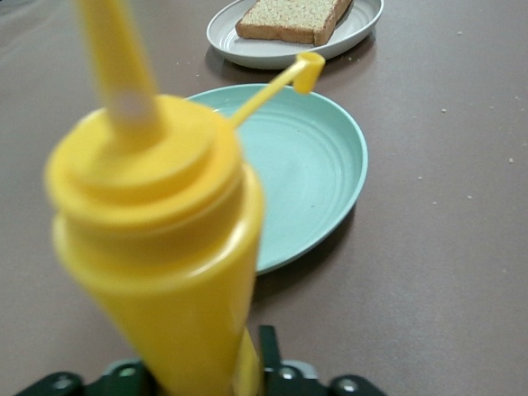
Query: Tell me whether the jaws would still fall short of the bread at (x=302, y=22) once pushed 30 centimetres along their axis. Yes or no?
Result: No
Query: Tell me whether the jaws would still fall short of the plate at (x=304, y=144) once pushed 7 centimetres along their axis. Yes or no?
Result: Yes
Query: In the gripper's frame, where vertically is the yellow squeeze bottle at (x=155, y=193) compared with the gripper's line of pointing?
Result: 7.5 centimetres up
